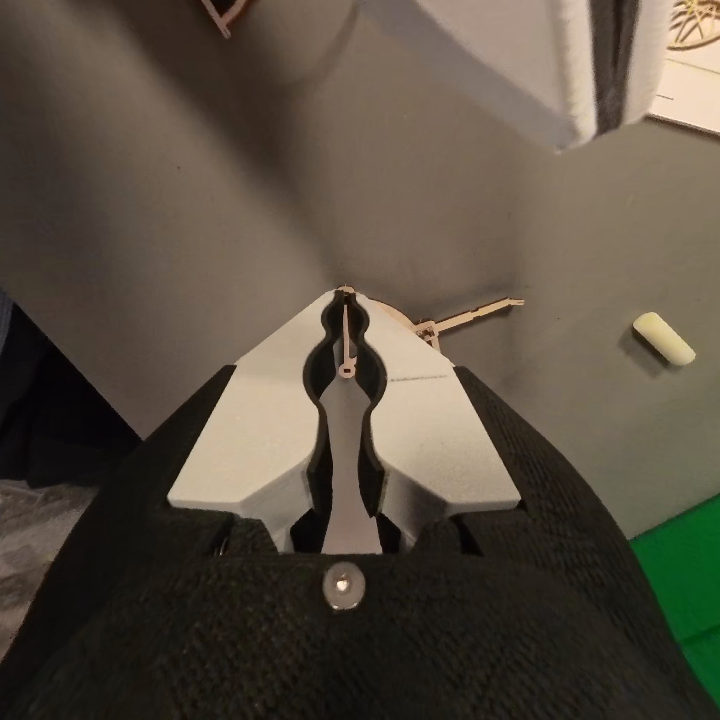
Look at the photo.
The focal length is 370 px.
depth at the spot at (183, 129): 12.7 centimetres
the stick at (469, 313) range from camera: 15.9 centimetres
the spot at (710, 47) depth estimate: 11.7 centimetres
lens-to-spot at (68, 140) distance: 12.8 centimetres
